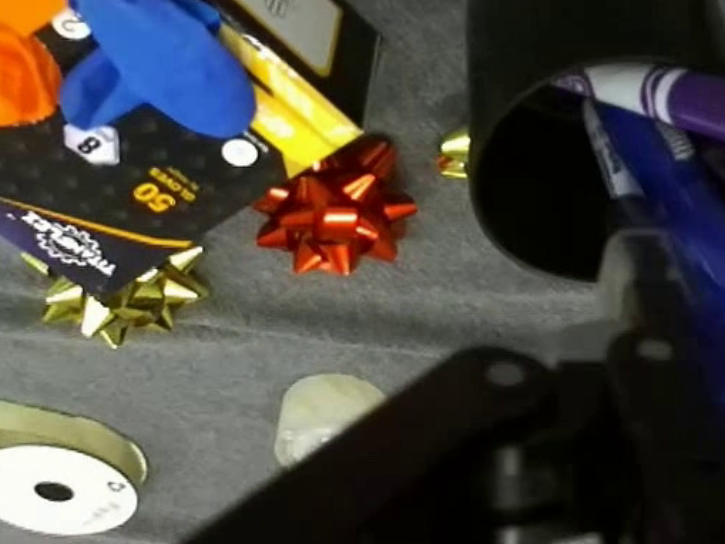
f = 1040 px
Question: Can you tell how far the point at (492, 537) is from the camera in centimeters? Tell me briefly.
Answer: The point at (492, 537) sits 12.3 cm from the camera.

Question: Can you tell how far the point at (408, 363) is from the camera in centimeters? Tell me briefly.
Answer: The point at (408, 363) sits 52.1 cm from the camera.

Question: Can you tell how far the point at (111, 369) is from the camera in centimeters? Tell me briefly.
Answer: The point at (111, 369) sits 54.1 cm from the camera.

